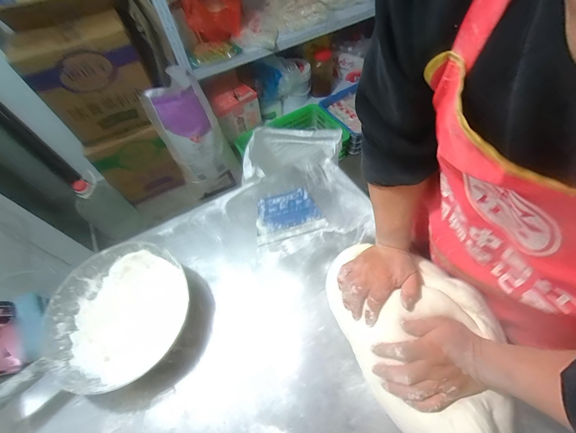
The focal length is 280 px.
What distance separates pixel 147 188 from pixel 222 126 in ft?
1.832

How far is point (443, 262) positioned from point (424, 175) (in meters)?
0.165

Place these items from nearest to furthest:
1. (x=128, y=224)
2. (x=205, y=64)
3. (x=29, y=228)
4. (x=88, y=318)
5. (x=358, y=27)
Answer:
(x=88, y=318) < (x=29, y=228) < (x=205, y=64) < (x=128, y=224) < (x=358, y=27)

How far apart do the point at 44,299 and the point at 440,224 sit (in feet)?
2.566

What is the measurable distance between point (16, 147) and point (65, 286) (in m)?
1.257

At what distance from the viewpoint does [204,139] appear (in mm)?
1373

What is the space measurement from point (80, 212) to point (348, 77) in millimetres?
1773

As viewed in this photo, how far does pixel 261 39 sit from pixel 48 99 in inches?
38.39

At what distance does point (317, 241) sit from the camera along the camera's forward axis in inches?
24.67

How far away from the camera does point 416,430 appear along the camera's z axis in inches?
16.20

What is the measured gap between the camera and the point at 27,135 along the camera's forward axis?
1297 millimetres

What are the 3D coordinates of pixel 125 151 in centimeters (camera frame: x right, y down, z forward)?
(-79.2, -31.7, 134.8)

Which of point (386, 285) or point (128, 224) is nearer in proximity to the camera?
point (386, 285)

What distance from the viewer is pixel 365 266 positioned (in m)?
0.486

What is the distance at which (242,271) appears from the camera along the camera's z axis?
608 millimetres

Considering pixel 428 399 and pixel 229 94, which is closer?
pixel 428 399

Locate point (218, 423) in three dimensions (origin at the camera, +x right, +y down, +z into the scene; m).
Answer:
(-0.114, 0.337, 0.453)

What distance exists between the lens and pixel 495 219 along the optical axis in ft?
0.969

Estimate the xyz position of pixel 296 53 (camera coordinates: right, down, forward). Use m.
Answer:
(0.053, -1.035, 1.763)

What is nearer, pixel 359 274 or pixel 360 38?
pixel 359 274

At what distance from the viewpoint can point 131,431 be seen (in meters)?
0.454

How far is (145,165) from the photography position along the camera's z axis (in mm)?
1479

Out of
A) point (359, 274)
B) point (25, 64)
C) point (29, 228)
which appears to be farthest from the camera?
point (25, 64)
